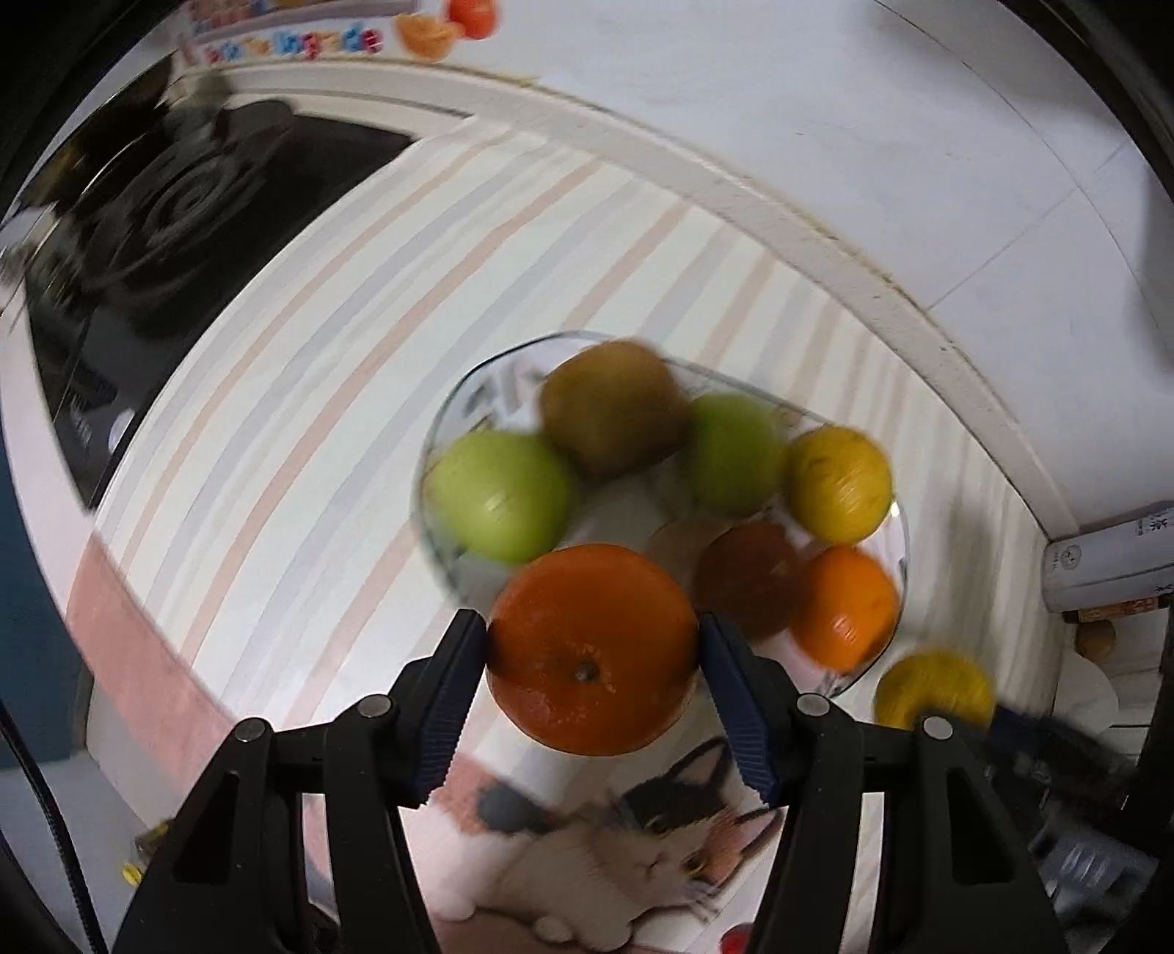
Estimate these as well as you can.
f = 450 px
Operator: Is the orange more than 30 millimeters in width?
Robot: yes
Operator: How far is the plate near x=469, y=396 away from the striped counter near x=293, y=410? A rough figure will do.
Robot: roughly 114 millimeters
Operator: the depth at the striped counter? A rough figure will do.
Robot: roughly 217 millimeters
